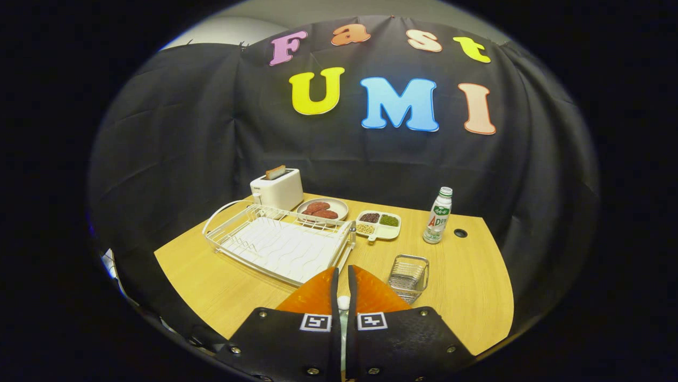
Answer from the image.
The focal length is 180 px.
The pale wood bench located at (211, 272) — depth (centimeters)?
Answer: Roughly 34.7 cm.
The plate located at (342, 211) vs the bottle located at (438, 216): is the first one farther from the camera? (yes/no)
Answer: Yes.
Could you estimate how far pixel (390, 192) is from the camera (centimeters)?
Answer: Roughly 81.1 cm.
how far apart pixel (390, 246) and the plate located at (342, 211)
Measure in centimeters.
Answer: Roughly 26.1 cm.
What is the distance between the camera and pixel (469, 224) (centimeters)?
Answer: Roughly 55.1 cm.
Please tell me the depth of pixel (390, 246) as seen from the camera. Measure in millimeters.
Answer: Roughly 488 mm.
